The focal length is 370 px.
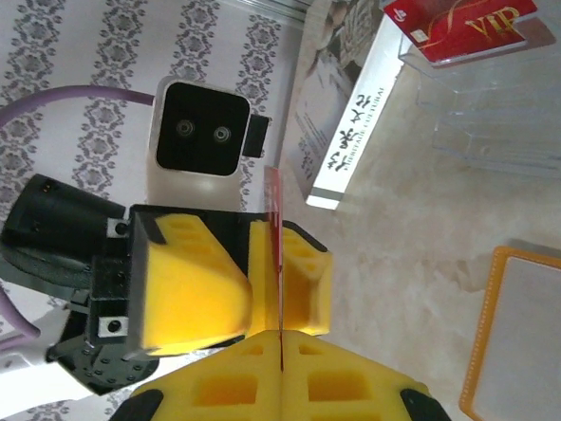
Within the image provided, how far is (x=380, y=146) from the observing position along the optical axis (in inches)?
15.20

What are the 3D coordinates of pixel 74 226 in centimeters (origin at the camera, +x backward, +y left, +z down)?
(-22.0, 12.3, 0.9)

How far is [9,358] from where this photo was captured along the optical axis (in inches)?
10.60

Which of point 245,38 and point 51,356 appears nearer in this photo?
point 51,356

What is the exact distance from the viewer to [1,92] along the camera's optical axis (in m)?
0.643

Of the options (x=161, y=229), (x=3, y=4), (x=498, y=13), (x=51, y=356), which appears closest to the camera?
(x=161, y=229)

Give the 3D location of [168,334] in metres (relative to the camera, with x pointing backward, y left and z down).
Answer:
(-0.113, 0.034, 0.038)

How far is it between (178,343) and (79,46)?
29.20 inches

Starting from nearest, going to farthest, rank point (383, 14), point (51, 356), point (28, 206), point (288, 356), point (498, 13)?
1. point (288, 356)
2. point (498, 13)
3. point (28, 206)
4. point (51, 356)
5. point (383, 14)

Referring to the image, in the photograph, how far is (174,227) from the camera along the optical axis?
0.474 ft

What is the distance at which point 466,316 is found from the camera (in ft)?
0.802

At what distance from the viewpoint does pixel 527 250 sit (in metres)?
0.212

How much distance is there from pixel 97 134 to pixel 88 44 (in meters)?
0.166

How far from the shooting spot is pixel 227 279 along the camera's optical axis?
113 millimetres

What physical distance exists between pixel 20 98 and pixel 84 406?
0.580 meters

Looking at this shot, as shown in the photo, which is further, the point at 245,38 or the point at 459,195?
the point at 245,38

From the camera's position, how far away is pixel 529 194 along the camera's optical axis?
0.713 ft

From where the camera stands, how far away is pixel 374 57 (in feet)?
1.182

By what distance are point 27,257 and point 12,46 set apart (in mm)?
622

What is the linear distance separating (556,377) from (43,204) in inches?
11.21

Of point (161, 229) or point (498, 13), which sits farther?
point (498, 13)

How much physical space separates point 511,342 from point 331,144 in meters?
0.260

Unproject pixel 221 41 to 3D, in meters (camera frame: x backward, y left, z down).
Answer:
(-0.754, 0.120, -0.344)
